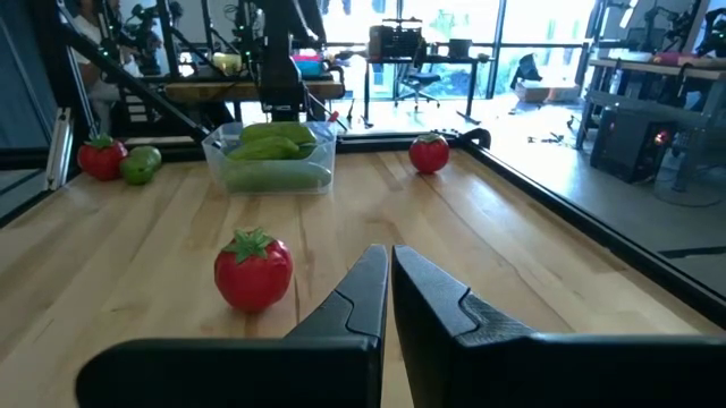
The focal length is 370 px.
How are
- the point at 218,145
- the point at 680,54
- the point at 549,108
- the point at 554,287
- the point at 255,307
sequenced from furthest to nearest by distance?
the point at 549,108
the point at 680,54
the point at 218,145
the point at 554,287
the point at 255,307

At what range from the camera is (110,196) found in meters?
0.56

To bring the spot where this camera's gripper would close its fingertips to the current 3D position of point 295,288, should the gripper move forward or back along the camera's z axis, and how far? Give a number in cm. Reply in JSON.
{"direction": "forward", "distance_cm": 25.7}

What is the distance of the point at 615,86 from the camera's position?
3097 mm

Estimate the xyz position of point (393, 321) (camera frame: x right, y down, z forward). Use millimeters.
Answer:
(28, 102, 325)

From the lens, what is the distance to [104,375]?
3.5 cm

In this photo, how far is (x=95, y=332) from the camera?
30.9 centimetres

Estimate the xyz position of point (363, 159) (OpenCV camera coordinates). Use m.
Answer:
(0.005, -0.089, 0.723)

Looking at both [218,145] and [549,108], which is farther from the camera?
[549,108]

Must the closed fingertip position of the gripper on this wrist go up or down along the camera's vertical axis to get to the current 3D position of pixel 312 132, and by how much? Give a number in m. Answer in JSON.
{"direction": "up", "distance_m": 0.143}

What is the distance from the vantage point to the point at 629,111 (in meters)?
2.71

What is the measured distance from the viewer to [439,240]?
1.479ft

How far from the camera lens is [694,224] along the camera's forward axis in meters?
2.12

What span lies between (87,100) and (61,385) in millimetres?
549

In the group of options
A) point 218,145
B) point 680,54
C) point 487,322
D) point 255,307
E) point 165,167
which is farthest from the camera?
point 680,54

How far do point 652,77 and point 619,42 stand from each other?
0.55m

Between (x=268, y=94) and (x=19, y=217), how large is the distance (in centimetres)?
40.2

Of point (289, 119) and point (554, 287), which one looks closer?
point (554, 287)

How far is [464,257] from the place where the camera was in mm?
417

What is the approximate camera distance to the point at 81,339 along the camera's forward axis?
11.91 inches

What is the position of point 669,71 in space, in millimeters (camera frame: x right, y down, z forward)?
(1968, -849, 2346)

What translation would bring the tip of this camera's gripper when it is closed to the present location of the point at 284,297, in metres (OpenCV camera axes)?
(-0.084, 0.069, 0.245)

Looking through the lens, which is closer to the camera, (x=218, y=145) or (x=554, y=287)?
(x=554, y=287)

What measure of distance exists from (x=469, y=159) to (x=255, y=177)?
1.350 feet

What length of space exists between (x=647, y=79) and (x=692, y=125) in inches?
22.84

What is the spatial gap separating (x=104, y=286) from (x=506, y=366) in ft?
1.39

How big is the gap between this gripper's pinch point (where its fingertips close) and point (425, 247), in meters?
0.33
